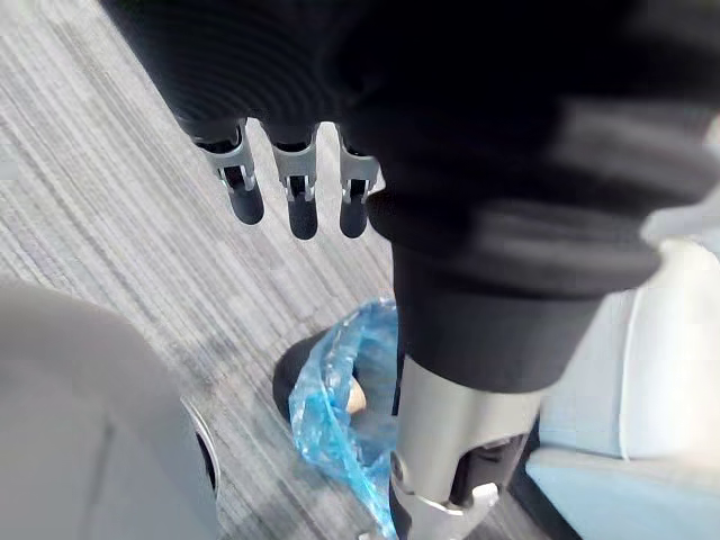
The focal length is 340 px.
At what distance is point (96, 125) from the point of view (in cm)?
52.9

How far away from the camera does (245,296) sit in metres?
0.597

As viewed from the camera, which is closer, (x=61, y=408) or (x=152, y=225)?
(x=61, y=408)

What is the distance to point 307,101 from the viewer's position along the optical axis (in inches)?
2.66

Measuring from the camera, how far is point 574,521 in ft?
2.505

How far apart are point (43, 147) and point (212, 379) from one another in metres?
0.419

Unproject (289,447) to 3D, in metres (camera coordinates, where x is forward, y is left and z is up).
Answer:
(0.587, 0.136, -0.286)

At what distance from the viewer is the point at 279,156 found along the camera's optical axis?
132 mm

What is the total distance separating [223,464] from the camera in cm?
53.1

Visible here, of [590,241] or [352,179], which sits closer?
[590,241]

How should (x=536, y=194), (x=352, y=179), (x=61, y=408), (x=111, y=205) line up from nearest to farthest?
1. (x=536, y=194)
2. (x=352, y=179)
3. (x=61, y=408)
4. (x=111, y=205)

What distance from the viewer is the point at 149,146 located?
1.849ft

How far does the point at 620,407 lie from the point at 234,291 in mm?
701

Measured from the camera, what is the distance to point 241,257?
607 mm

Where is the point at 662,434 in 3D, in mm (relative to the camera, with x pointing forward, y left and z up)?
(547, -476, -248)

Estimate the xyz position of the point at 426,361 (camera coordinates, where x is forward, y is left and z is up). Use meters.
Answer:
(0.082, -0.014, -0.019)

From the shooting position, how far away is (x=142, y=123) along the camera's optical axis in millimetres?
565

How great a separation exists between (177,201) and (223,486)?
46.1 cm

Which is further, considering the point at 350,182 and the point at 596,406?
the point at 596,406

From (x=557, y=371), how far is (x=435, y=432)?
36 millimetres

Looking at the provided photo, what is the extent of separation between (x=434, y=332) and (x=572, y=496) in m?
0.850

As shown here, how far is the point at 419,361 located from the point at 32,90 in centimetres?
72.2

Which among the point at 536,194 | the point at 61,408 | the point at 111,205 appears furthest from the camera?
the point at 111,205
